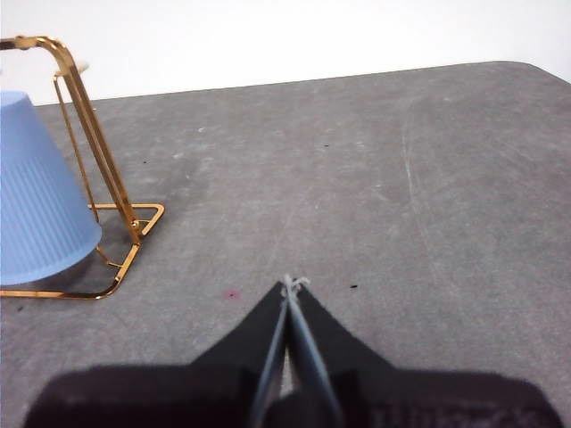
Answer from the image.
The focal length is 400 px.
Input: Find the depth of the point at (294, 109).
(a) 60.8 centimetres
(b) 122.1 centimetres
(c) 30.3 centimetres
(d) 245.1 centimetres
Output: (a)
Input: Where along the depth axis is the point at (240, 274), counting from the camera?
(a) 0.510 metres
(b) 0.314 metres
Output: (b)
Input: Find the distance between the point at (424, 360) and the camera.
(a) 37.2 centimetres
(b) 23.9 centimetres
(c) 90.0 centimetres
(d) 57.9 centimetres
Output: (b)
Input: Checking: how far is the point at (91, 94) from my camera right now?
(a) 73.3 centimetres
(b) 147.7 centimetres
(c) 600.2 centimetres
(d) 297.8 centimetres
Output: (a)
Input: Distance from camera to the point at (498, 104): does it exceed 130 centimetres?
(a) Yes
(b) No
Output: (b)
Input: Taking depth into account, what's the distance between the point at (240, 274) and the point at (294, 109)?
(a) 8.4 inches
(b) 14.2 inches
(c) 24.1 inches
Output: (b)
